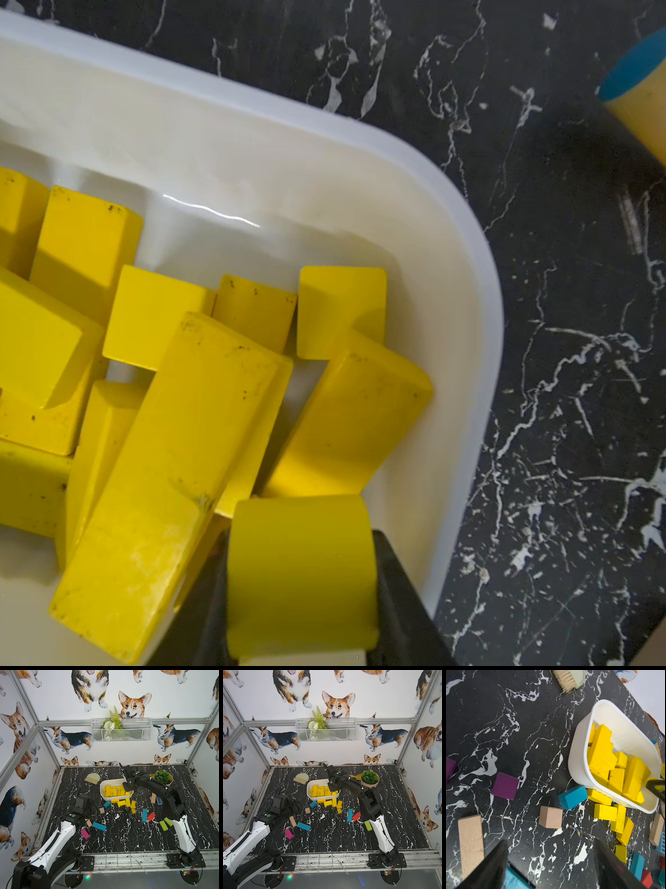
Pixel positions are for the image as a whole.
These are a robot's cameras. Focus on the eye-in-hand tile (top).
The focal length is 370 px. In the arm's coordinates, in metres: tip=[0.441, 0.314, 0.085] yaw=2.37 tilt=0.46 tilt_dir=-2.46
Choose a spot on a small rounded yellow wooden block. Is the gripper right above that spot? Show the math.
Small rounded yellow wooden block: at (299, 589)
Spot straight below the gripper: (309, 550)
Offset right in the image ≈ -0.004 m
Offset up in the image ≈ 0.002 m
Image right, in the arm's axes = (cos(yaw), sin(yaw)) = (cos(2.37), sin(2.37)) = (-0.717, 0.697)
Image up, in the arm's axes = (-sin(yaw), cos(yaw)) = (-0.697, -0.717)
Move = offset right × image right + offset up × image up = -0.004 × (-0.717, 0.697) + 0.002 × (-0.697, -0.717) = (0.001, -0.004) m
Target = tip + move = (0.441, 0.314) + (0.001, -0.004) = (0.442, 0.310) m
Length of the move = √(0.001² + (-0.004)²) = 0.004 m
Lined up (within 0.02 m)? 0.004 < 0.02, so yes
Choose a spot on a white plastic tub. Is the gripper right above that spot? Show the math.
White plastic tub: at (452, 276)
Spot straight below the gripper: (309, 550)
Offset right in the image ≈ 0.040 m
Offset up in the image ≈ 0.067 m
Image right, in the arm's axes = (cos(yaw), sin(yaw)) = (cos(2.37), sin(2.37)) = (-0.717, 0.697)
Image up, in the arm's axes = (-sin(yaw), cos(yaw)) = (-0.697, -0.717)
Move = offset right × image right + offset up × image up = 0.040 × (-0.717, 0.697) + 0.067 × (-0.697, -0.717) = (-0.075, -0.020) m
Target = tip + move = (0.441, 0.314) + (-0.075, -0.020) = (0.366, 0.294) m
Length of the move = √((-0.075)² + (-0.020)²) = 0.078 m
Lined up (within 0.02 m)? 0.078 ≥ 0.02, so no
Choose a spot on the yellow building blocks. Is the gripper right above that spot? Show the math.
Yellow building blocks: at (193, 416)
Spot straight below the gripper: (309, 550)
Offset right in the image ≈ -0.032 m
Offset up in the image ≈ 0.030 m
Image right, in the arm's axes = (cos(yaw), sin(yaw)) = (cos(2.37), sin(2.37)) = (-0.717, 0.697)
Image up, in the arm's axes = (-sin(yaw), cos(yaw)) = (-0.697, -0.717)
Move = offset right × image right + offset up × image up = -0.032 × (-0.717, 0.697) + 0.030 × (-0.697, -0.717) = (0.002, -0.044) m
Target = tip + move = (0.441, 0.314) + (0.002, -0.044) = (0.443, 0.270) m
Length of the move = √(0.002² + (-0.044)²) = 0.044 m
Lined up (within 0.02 m)? 0.044 ≥ 0.02, so no
